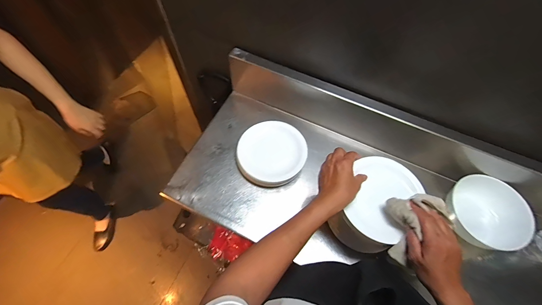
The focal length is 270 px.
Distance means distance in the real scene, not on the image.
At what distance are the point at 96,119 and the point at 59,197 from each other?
558 mm

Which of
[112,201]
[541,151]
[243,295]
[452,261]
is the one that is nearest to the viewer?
[243,295]

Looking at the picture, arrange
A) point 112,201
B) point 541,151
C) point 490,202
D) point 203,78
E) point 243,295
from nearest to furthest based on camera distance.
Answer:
1. point 243,295
2. point 541,151
3. point 490,202
4. point 203,78
5. point 112,201

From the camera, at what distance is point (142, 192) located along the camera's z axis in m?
1.805

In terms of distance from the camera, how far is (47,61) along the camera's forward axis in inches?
65.39

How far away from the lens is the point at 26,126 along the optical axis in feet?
2.873

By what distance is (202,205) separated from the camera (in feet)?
2.330

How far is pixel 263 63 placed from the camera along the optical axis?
76.4 centimetres

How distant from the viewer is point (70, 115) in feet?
2.983

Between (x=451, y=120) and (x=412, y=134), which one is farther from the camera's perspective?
(x=412, y=134)

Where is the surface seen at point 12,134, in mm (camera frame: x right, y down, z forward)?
(-805, -56, 828)

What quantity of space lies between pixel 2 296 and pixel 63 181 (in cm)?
92.9

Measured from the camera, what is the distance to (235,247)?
1040 millimetres

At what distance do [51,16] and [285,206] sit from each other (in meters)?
1.727

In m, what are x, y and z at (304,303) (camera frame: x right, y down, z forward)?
(0.039, 0.177, 0.312)

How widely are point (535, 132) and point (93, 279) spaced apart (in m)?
2.007

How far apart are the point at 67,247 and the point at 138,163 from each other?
615 mm

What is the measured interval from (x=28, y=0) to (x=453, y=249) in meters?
2.117

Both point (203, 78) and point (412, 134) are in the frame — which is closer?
point (412, 134)

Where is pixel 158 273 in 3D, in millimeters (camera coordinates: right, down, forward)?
(-624, 670, 1473)

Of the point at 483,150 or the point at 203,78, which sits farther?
the point at 203,78

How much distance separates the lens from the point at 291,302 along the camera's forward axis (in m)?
0.316

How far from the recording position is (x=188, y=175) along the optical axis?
2.424ft
